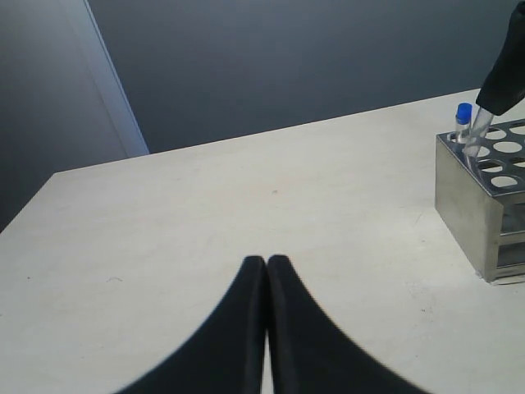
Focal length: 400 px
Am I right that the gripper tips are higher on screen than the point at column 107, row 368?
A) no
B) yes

B

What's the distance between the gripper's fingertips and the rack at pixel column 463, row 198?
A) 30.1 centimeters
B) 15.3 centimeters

A

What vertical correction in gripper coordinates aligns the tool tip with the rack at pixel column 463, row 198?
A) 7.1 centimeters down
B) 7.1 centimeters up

A

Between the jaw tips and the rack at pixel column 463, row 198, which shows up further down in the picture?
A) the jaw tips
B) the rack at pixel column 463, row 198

A

